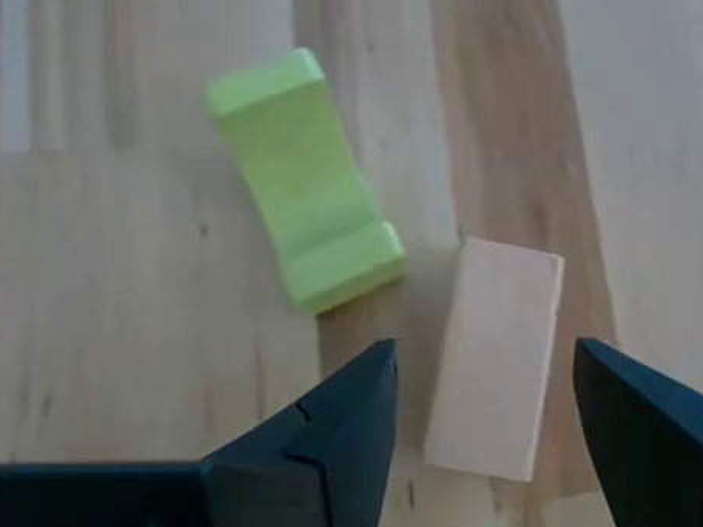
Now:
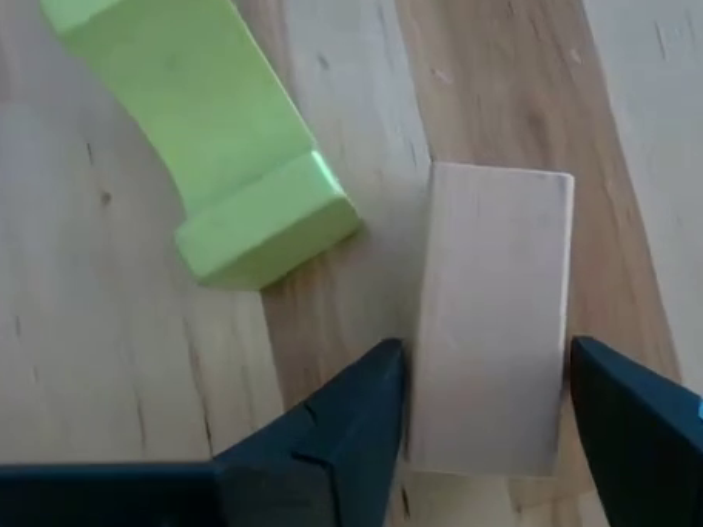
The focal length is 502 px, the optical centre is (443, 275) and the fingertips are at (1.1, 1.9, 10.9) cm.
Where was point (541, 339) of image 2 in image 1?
[530, 374]
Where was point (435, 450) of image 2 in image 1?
[447, 448]
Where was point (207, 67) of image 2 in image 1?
[307, 149]
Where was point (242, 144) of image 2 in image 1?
[326, 206]
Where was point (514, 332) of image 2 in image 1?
[509, 367]
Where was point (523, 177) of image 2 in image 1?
[527, 255]
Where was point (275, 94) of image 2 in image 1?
[353, 173]
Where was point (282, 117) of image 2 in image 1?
[355, 192]
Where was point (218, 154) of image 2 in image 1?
[307, 212]
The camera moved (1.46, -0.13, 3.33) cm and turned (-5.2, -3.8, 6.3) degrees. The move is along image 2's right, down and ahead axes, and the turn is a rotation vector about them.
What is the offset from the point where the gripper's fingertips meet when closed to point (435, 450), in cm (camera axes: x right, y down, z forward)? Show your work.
Same point in image 1: (447, 448)
Lens distortion: small
Without the rotation = (447, 448) rotated by (5.2, 3.8, -6.3) degrees = (496, 396)
Parallax in x = 496 - 435 = 61 px
Pixels from centre = 496 - 443 = 53 px
Depth = (focal length * move right - pixels from centre * move ahead) / parallax = (502 * 1.46 - 53 * 3.33) / 61 = (732.92 - 176.49) / 61 = 556.43 / 61 = 9.1 cm
Right of the camera = (x - centre x) * depth / focal length = (435 - 443) * 9.1 / 502 = -0.1 cm
Down from the camera = (y - centre y) * depth / focal length = (450 - 275) * 9.1 / 502 = 3.2 cm
Offset = (right, down, depth) - fingertips = (-0.1, 3.2, 9.1) - (1.1, 1.9, 10.9) = (-1.2, 1.3, -1.8) cm
Between the fingers? yes
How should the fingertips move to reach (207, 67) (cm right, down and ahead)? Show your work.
Same point in image 1: (307, 149)
Lens distortion: small
Without the rotation = (307, 149) rotated by (5.2, 3.8, -6.3) degrees = (324, 116)
Parallax in x = 324 - 207 = 117 px
Pixels from centre = 324 - 443 = -119 px
Depth = (focal length * move right - pixels from centre * move ahead) / parallax = (502 * 1.46 - (-119) * 3.33) / 117 = (732.92 - (-396.27)) / 117 = 1129.19 / 117 = 9.7 cm
Right of the camera = (x - centre x) * depth / focal length = (207 - 443) * 9.7 / 502 = -4.6 cm
Down from the camera = (y - centre y) * depth / focal length = (67 - 275) * 9.7 / 502 = -4.0 cm
Offset = (right, down, depth) - fingertips = (-4.6, -4.0, 9.7) - (1.1, 1.9, 10.9) = (-5.7, -5.9, -1.2) cm
Between the fingers? no
